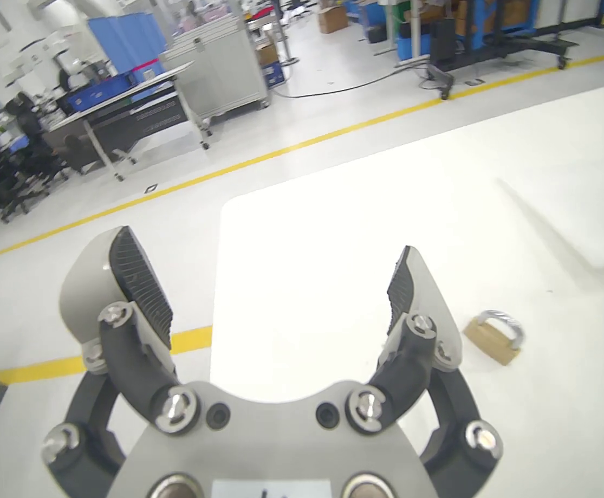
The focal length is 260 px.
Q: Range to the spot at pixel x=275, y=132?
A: 2.41 metres
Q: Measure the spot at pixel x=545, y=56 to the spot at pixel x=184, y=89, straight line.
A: 3.47 metres
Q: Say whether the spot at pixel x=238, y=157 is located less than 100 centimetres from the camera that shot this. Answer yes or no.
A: No
